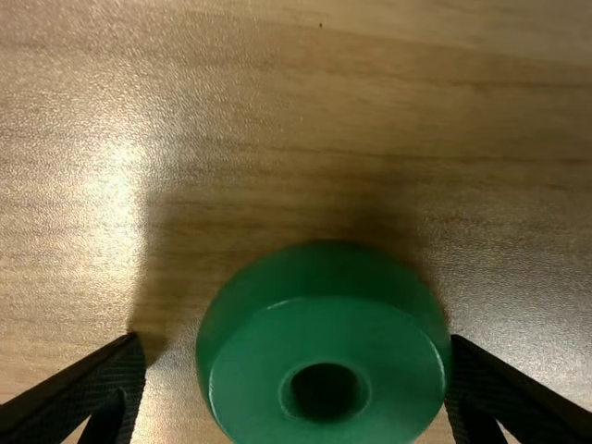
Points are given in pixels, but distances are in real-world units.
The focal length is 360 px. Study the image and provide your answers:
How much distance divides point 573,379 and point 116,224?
13.1 centimetres

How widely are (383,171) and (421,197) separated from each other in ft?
0.04

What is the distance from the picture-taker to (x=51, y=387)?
0.213ft

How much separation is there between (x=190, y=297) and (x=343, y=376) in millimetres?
41

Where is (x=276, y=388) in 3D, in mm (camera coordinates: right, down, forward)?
(-3, 34, 74)

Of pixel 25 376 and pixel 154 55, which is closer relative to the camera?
pixel 154 55

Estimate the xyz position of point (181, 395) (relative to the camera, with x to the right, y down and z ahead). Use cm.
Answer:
(-3.1, 4.9, 10.2)

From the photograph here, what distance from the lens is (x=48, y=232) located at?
0.269ft

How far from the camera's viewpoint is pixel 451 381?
0.09m

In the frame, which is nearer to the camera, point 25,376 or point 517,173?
point 517,173

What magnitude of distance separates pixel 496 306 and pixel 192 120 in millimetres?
86

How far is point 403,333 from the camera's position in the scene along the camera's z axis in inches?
2.78

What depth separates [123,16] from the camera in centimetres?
6.5

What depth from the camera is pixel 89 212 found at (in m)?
0.08

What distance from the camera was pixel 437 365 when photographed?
0.242 ft

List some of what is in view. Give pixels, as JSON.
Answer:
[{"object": "dark green ring", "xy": [324, 318]}]

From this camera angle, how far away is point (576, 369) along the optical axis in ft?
0.33
